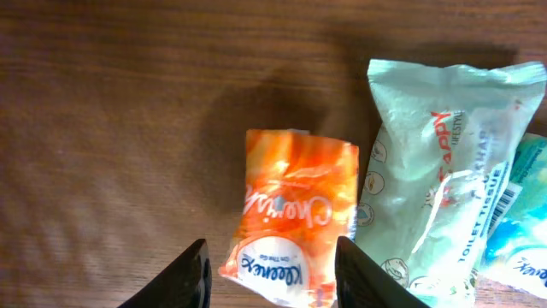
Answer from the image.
If you removed whichever of the orange packet at pixel (301, 196) or the teal packet at pixel (456, 109) is further left in the image, which would remain? -> the teal packet
If your gaze crosses the photo side to side and lands on the teal packet at pixel (456, 109) later than the orange packet at pixel (301, 196), which edge is it heading toward, left or right? -> right
If a printer prints this photo starting from its bottom edge, which of the orange packet at pixel (301, 196) or the teal packet at pixel (456, 109) gets printed first? -> the orange packet
